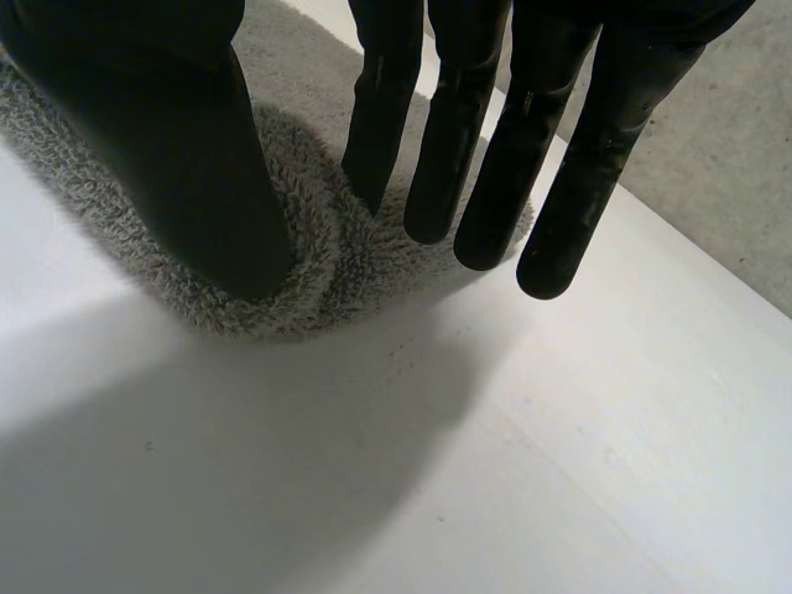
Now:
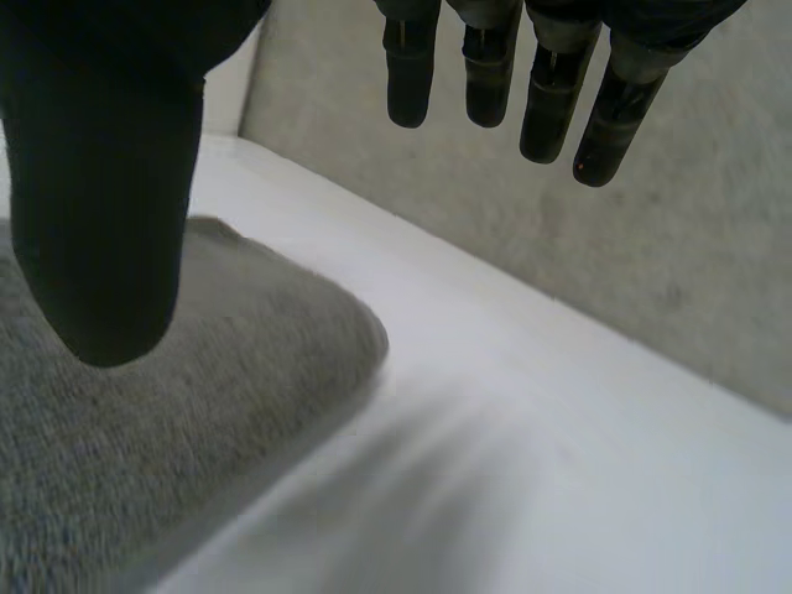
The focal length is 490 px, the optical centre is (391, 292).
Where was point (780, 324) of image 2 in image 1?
[736, 162]
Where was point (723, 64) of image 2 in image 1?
out of view
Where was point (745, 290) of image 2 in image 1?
[715, 123]
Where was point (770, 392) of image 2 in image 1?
[706, 228]
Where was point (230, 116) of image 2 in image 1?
out of view
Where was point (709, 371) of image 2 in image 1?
[659, 203]
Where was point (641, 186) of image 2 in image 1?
out of view
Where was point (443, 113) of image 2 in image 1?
out of view
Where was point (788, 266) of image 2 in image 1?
[763, 102]
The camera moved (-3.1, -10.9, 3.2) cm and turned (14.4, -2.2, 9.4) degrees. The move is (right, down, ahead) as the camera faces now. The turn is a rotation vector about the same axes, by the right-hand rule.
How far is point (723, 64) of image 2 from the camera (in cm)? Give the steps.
In image 1: out of view, so can't triangulate
Estimated depth ≈ 52.3 cm
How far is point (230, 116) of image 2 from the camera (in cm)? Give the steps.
In image 1: out of view, so can't triangulate
Estimated depth ≈ 88.6 cm
